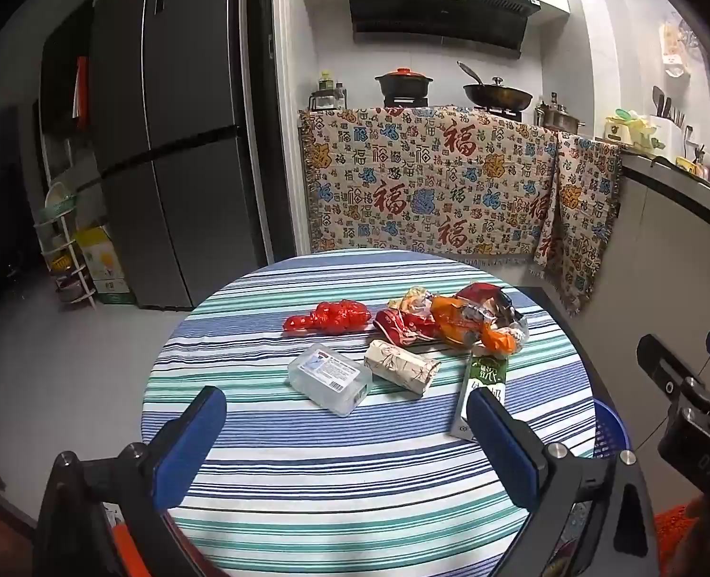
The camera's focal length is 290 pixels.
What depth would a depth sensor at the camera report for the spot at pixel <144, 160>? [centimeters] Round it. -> 92 centimetres.
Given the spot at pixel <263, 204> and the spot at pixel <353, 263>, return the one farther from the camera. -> The spot at pixel <263, 204>.
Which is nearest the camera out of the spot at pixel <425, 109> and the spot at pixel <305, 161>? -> The spot at pixel <425, 109>.
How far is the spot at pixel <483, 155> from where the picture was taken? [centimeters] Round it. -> 87 centimetres.
